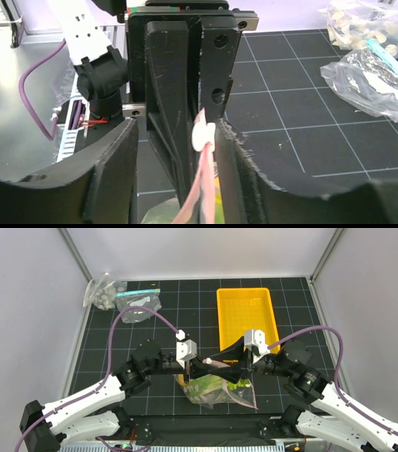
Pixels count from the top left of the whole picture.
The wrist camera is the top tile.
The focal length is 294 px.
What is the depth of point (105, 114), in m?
0.559
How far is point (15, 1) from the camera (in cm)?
72.9
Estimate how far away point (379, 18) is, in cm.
65.9
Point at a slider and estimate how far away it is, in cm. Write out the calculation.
Position in the image: (203, 135)
Edge pixels: (203, 108), (203, 147)
Apparent size = 147 - 108 = 39 px
True size ~ 2.2 cm
Distance from the camera = focal length * true size / apparent size = 294 * 2.2 / 39 = 16.6 cm
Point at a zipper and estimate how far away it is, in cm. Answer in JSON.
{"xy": [209, 201], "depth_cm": 15.9}
